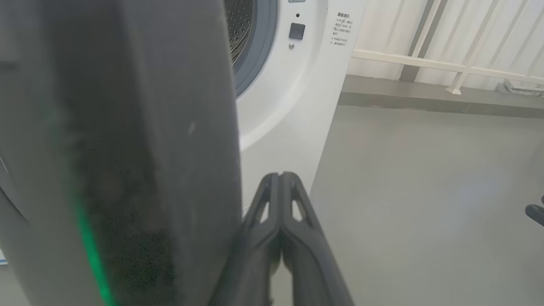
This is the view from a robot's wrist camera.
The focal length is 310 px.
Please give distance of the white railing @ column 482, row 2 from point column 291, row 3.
1396 mm
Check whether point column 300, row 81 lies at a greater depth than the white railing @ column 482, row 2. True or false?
false
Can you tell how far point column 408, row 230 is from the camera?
790 mm
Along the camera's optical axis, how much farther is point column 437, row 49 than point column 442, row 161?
362 mm
